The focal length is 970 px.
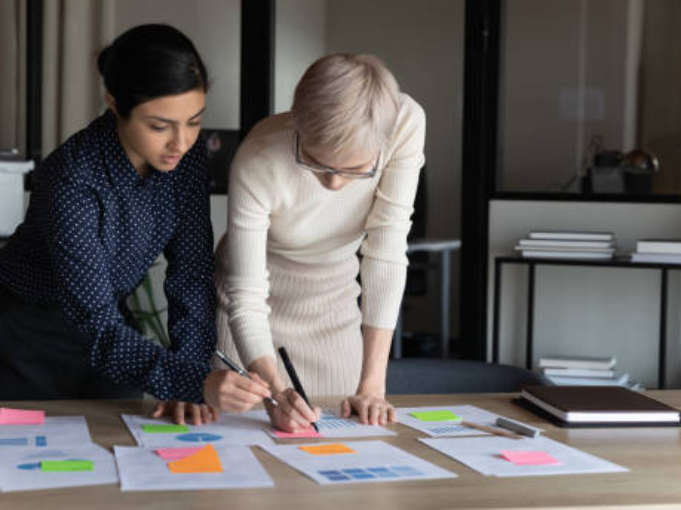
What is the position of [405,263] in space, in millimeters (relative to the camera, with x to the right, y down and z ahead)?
(135, 17, 2027)

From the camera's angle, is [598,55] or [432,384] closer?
[432,384]

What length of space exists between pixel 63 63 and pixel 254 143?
2.60 meters

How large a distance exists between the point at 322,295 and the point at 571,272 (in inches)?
69.1

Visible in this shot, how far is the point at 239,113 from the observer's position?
13.1ft

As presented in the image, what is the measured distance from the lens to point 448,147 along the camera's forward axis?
233 inches

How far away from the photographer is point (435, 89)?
4.60 m

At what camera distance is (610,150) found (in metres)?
3.83

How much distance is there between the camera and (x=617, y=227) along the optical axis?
3624mm

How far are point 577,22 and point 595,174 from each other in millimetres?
654

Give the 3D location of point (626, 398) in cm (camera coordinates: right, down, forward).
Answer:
(54, 27, 188)

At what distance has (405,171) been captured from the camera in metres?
1.94

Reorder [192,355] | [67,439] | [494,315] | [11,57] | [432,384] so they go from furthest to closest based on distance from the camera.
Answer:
[11,57] > [494,315] > [432,384] > [192,355] > [67,439]

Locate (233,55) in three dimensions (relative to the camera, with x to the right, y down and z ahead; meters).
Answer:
(-0.44, -0.82, 4.01)

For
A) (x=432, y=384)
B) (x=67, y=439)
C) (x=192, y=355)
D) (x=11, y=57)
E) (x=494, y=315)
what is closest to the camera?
(x=67, y=439)

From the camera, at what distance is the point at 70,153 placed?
1.73m

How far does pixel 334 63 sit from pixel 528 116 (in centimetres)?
228

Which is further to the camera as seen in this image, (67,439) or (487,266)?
(487,266)

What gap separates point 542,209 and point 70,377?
2.17 m

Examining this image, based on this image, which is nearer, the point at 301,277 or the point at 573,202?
the point at 301,277

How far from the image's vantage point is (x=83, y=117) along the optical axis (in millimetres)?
4242

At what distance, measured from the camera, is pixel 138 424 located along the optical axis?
5.42ft

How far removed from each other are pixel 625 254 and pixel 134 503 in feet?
8.94
